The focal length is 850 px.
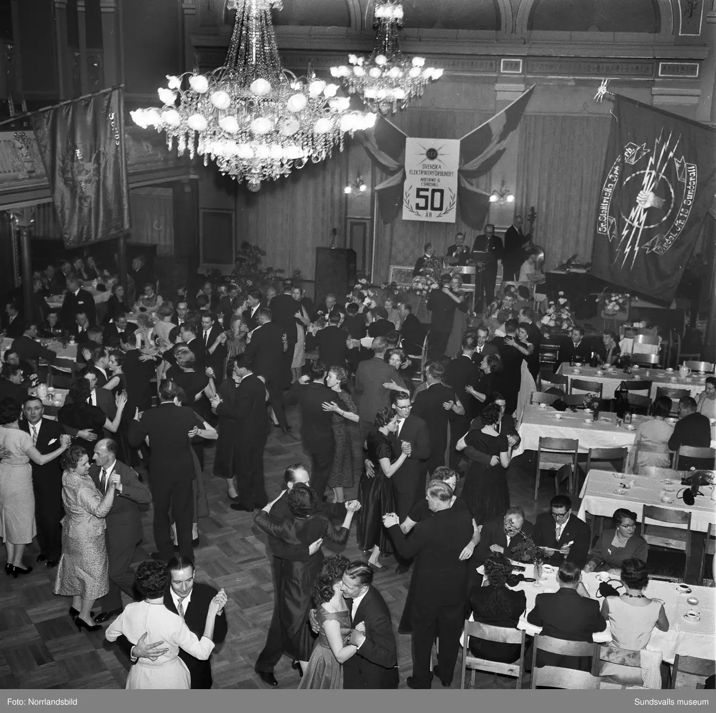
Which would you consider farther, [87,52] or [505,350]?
[87,52]

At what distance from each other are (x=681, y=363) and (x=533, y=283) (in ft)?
11.4

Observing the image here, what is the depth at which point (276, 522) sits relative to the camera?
4.66m

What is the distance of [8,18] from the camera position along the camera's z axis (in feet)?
47.4

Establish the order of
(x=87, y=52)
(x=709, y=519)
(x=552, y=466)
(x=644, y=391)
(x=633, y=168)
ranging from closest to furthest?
(x=709, y=519) < (x=552, y=466) < (x=644, y=391) < (x=633, y=168) < (x=87, y=52)

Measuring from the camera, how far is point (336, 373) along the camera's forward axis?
21.5 ft

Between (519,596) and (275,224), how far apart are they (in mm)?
13020

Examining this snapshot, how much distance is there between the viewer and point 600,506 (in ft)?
21.2

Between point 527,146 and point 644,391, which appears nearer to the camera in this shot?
point 644,391

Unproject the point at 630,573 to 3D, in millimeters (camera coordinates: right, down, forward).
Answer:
(1453, 1159, 4539)

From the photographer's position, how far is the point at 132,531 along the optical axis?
552cm

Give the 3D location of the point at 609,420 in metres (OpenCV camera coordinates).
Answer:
(2.38, 0.61, 8.04)

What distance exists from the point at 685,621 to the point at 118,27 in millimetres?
13479

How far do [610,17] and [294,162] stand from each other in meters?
5.85

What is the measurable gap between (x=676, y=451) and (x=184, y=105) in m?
5.00

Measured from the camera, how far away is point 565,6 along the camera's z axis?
1448 centimetres

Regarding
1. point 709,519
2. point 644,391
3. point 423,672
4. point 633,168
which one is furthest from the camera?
point 633,168

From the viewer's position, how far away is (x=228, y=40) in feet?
51.3

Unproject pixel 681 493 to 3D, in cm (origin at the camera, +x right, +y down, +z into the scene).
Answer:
(246, 104, 648)

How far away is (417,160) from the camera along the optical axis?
15.3 meters

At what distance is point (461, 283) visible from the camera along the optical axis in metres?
12.0

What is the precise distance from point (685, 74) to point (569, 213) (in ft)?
9.59

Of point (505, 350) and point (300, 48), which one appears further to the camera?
point (300, 48)
